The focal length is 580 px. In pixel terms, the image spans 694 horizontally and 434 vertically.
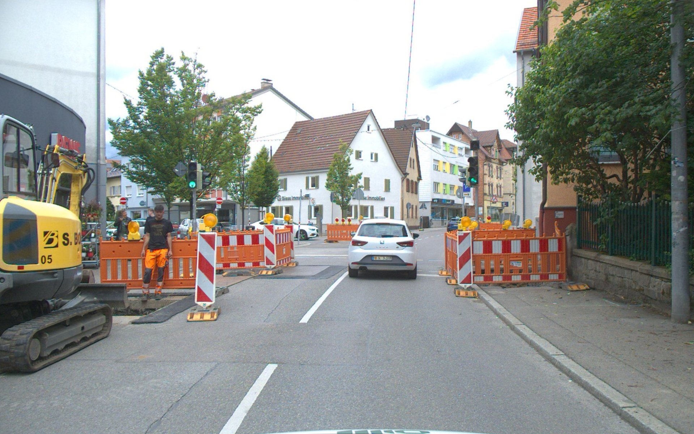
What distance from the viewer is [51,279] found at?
6264 mm

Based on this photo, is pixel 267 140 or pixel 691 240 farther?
pixel 267 140

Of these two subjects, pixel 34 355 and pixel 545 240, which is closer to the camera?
pixel 34 355

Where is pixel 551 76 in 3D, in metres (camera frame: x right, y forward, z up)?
(3.73, 10.58, 2.43)

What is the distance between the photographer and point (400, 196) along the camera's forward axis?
57.7 metres

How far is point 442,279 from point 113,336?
8.96 meters

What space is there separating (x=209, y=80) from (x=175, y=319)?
1692 centimetres

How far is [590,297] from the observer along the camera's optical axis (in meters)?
10.7

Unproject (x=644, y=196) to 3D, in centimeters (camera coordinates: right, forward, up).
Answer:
(585, 1142, 39)

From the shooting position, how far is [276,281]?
13.7 metres

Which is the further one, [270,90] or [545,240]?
[270,90]

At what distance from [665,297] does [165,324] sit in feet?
25.1

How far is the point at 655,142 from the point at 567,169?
2.61 meters

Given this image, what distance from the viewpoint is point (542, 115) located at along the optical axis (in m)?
11.3

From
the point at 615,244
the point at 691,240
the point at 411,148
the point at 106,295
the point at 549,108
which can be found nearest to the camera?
the point at 106,295

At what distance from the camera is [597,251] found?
11.7 metres

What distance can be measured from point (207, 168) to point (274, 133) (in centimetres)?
3502

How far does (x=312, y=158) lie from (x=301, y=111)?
30.2ft

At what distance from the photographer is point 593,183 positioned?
46.5 feet

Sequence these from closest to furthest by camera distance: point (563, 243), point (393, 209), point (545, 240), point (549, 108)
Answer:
point (549, 108)
point (545, 240)
point (563, 243)
point (393, 209)

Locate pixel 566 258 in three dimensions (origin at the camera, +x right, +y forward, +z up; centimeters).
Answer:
(528, 1400, -95)

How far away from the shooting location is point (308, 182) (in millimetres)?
52967

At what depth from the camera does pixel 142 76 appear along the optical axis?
2498 centimetres
